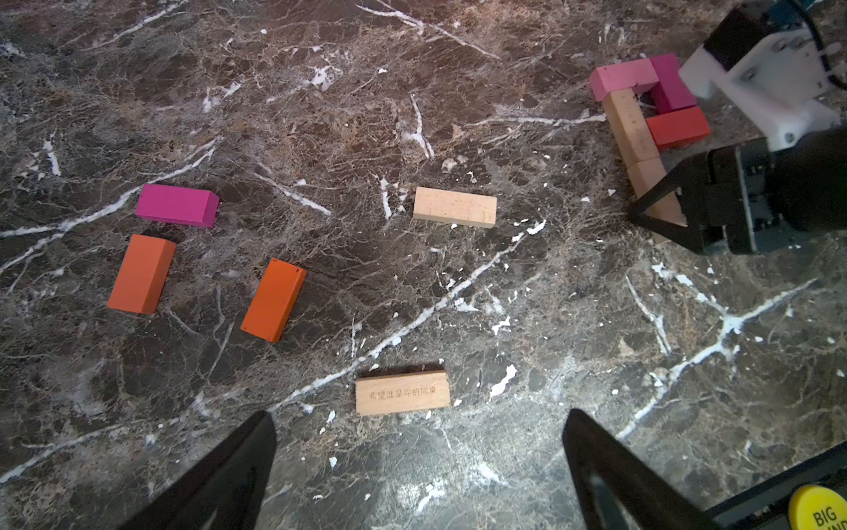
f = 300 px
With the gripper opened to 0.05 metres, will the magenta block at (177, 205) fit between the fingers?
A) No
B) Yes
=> B)
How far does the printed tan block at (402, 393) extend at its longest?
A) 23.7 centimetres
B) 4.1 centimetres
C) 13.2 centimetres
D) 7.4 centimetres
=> D)
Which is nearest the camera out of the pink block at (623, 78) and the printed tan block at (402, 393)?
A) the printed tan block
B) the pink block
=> A)
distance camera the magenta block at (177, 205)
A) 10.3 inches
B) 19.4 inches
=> A)
